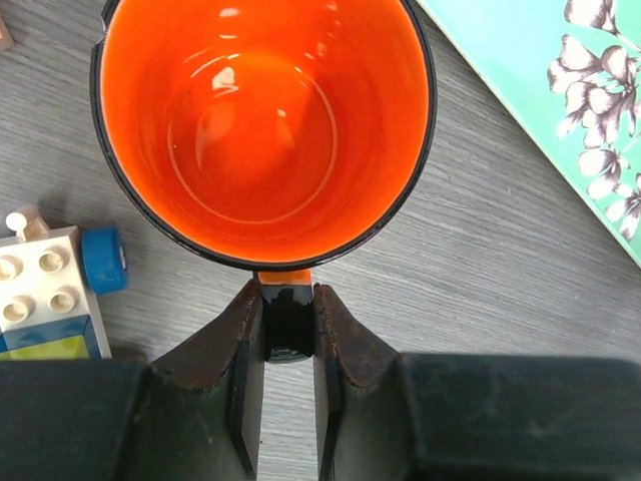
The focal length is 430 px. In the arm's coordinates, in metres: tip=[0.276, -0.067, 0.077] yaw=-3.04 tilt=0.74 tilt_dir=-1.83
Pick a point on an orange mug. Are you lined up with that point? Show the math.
Orange mug: at (263, 99)
Spot straight below the gripper: (287, 295)
Offset right in the image ≈ -0.001 m
Offset up in the image ≈ 0.067 m
Image right, in the arm's axes = (cos(yaw), sin(yaw)) = (cos(-3.04), sin(-3.04)) = (-0.995, -0.101)
Image up, in the arm's axes = (-sin(yaw), cos(yaw)) = (0.101, -0.995)
Move = offset right × image right + offset up × image up = -0.001 × (-0.995, -0.101) + 0.067 × (0.101, -0.995) = (0.008, -0.067) m
Target = tip + move = (0.276, -0.067) + (0.008, -0.067) = (0.284, -0.134) m
Distance to move = √(0.008² + (-0.067)²) = 0.067 m
Lined up (within 0.02 m)? 0.067 ≥ 0.02, so no
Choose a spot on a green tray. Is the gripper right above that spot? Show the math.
Green tray: at (599, 67)
Spot straight below the gripper: (287, 295)
Offset right in the image ≈ 0.196 m
Offset up in the image ≈ 0.097 m
Image right, in the arm's axes = (cos(yaw), sin(yaw)) = (cos(-3.04), sin(-3.04)) = (-0.995, -0.101)
Image up, in the arm's axes = (-sin(yaw), cos(yaw)) = (0.101, -0.995)
Move = offset right × image right + offset up × image up = 0.196 × (-0.995, -0.101) + 0.097 × (0.101, -0.995) = (-0.185, -0.116) m
Target = tip + move = (0.276, -0.067) + (-0.185, -0.116) = (0.091, -0.183) m
Distance to move = √((-0.185)² + (-0.116)²) = 0.218 m
Lined up (within 0.02 m)? 0.218 ≥ 0.02, so no
